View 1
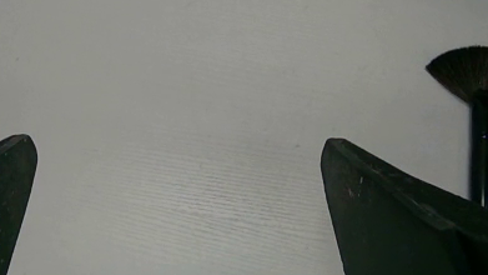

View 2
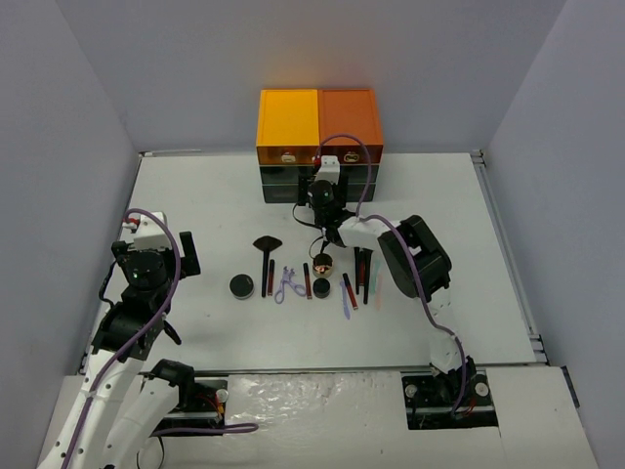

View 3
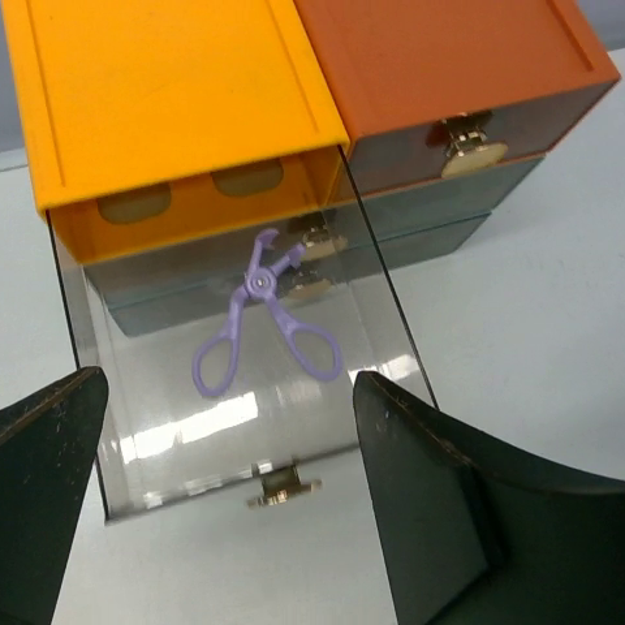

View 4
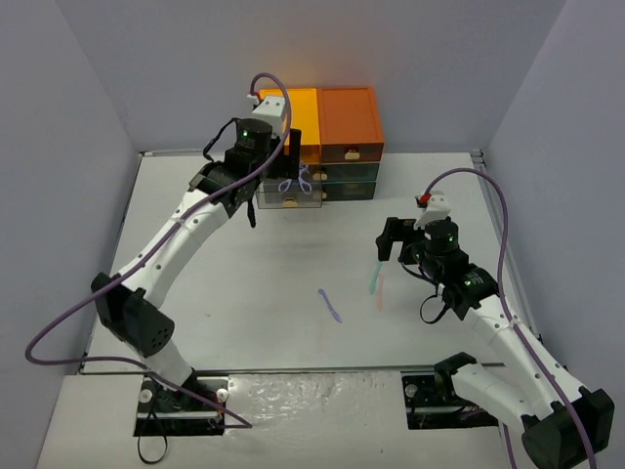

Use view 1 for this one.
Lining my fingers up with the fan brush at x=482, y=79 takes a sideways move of 23 centimeters right.
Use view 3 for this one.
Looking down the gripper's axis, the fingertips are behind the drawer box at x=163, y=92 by 18 centimeters.
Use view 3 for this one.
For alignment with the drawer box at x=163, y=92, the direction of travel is left.
